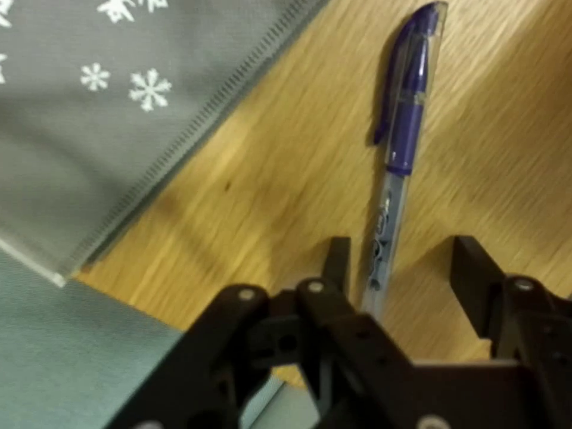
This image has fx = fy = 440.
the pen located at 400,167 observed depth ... 14.6 cm
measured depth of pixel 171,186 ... 15.7 cm
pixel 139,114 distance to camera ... 14.3 cm
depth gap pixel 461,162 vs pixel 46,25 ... 2.1 cm
